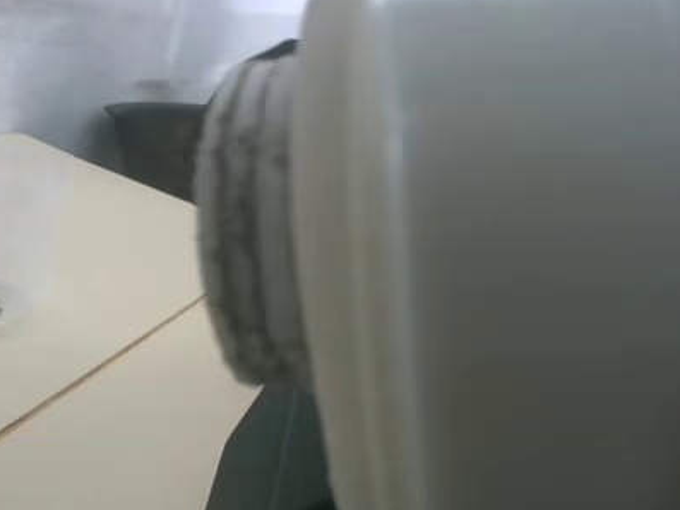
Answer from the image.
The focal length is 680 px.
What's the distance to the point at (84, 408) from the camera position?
45 cm.
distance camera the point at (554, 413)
5 cm.
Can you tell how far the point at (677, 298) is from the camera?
5 cm.
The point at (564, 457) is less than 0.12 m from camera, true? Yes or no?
Yes.
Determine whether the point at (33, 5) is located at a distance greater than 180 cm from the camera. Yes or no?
No.
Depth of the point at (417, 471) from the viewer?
5 cm.
